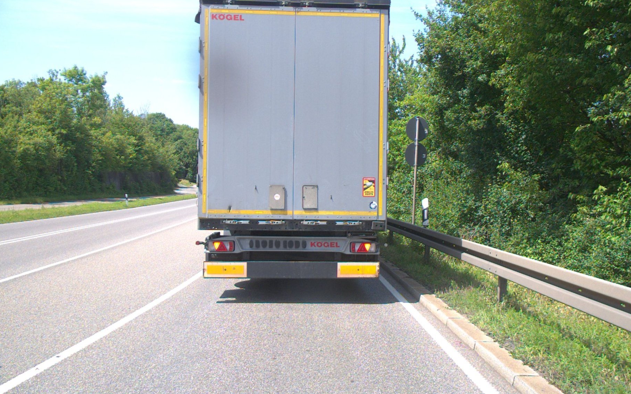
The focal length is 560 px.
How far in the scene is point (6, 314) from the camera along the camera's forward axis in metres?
6.86

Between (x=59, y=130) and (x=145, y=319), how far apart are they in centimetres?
5040

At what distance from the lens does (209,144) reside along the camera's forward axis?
7408 mm

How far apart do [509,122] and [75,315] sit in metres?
10.9

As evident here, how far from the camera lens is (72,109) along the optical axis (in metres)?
54.6

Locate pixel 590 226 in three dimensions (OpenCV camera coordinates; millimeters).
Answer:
(4638, 475, 9401)

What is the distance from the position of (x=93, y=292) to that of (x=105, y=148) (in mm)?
63428

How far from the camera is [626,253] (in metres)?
7.75

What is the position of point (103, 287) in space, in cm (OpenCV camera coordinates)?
(-328, 134, 871)

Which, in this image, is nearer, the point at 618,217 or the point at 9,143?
the point at 618,217

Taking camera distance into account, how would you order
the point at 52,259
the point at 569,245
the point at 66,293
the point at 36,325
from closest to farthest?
the point at 36,325
the point at 66,293
the point at 569,245
the point at 52,259

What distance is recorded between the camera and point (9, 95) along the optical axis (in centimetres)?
7012

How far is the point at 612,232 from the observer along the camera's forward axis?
8.32 meters

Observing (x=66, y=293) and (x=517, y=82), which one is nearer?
(x=66, y=293)

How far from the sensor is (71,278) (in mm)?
9593

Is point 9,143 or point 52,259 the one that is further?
point 9,143

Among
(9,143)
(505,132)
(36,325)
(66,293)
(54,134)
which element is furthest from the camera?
(54,134)

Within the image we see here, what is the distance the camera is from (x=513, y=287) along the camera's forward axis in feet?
24.1

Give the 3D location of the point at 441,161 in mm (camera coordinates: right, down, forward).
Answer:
(4508, -1209, 19969)

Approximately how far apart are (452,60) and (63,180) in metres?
46.9

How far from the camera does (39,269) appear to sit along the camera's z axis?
10.5m

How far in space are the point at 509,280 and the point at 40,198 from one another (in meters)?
47.3

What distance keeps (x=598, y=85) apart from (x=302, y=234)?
20.7 ft
